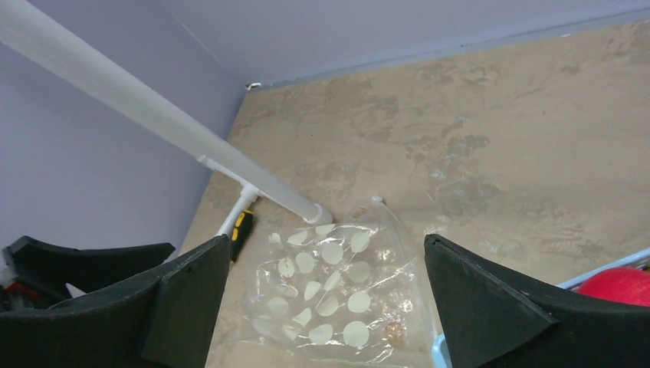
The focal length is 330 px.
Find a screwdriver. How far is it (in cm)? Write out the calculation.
Position in the image: (242, 229)
Edge pixels: (231, 262), (249, 210)
Span in the image = sqrt((249 - 231)^2 + (262 - 210)^2) = 55 px
Physical span: about 10.2 cm
Distance = focal length * physical span / span in the image = 330 * 10.2 / 55 = 61.2 cm
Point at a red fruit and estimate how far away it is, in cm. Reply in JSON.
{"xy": [619, 284], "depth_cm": 25.4}
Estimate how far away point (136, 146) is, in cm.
67.6
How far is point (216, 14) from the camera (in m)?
0.706
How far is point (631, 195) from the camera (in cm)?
37.6
